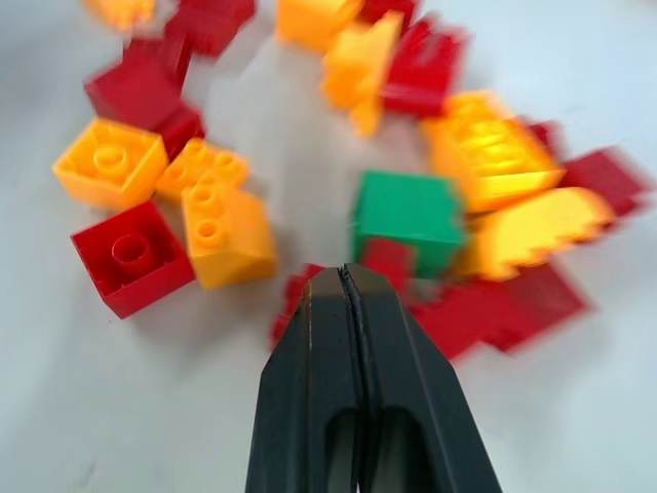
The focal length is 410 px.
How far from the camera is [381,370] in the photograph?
0.202 ft

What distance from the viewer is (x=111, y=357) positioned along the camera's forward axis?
0.446 feet

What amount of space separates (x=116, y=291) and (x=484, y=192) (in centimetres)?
13.5

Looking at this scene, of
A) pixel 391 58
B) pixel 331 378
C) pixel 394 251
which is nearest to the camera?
pixel 331 378

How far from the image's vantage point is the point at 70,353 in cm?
13.5

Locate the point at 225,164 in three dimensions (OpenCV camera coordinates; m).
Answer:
(-0.040, -0.033, 0.165)

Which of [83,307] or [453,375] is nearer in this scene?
[453,375]

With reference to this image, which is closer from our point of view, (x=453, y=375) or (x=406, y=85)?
(x=453, y=375)

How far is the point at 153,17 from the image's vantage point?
0.220 m

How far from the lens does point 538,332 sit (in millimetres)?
135

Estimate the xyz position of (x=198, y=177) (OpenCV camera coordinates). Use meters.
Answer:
(-0.049, -0.027, 0.159)

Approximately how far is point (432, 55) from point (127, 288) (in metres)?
0.162

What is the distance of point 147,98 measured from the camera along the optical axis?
0.169 meters

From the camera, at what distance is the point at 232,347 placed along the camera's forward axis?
0.141m

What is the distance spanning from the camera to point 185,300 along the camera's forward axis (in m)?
0.147

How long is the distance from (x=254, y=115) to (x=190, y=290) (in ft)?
0.305

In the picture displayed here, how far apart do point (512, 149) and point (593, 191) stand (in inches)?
1.36

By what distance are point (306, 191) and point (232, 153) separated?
0.126 feet

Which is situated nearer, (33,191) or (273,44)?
(33,191)

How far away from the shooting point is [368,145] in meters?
0.191

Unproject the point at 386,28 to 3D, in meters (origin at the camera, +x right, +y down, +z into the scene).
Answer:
(0.031, -0.106, 0.195)

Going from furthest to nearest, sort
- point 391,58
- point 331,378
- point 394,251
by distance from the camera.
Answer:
point 391,58, point 394,251, point 331,378

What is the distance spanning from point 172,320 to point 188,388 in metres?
0.025
